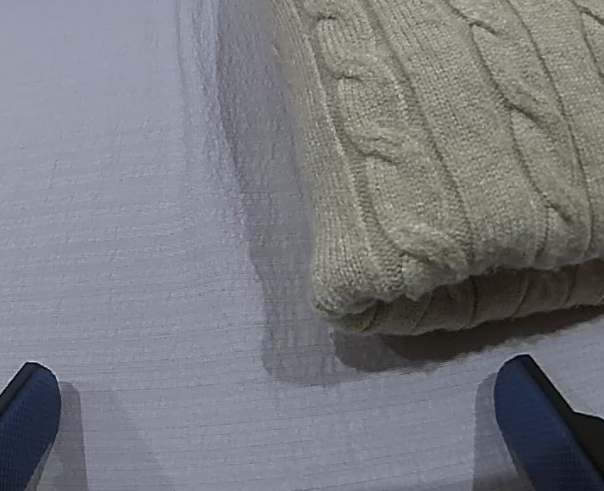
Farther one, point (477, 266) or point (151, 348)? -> Point (151, 348).
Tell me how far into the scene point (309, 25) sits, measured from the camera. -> 110 mm.
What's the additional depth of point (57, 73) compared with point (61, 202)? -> 31 mm.
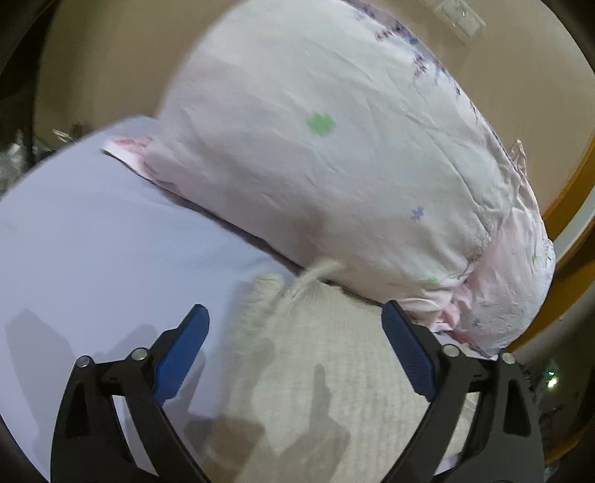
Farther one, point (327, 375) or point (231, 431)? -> Point (327, 375).
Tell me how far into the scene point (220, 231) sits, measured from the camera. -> 231 mm.
